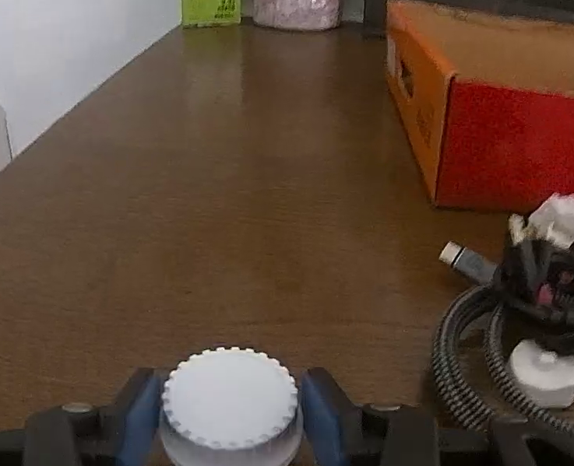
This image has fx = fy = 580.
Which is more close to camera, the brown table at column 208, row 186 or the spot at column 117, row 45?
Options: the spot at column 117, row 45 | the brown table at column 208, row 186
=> the brown table at column 208, row 186
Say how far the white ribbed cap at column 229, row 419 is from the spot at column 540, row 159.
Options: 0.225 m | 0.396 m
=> 0.225 m
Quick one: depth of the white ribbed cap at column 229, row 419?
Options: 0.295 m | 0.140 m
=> 0.140 m
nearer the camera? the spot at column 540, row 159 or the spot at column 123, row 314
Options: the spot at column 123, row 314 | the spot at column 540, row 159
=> the spot at column 123, row 314
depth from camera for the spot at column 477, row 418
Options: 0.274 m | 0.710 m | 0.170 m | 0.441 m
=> 0.170 m
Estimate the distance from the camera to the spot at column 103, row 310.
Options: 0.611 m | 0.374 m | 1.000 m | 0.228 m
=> 0.228 m
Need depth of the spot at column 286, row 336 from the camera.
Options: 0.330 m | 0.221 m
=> 0.221 m
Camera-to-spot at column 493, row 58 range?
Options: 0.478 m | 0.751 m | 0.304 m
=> 0.478 m
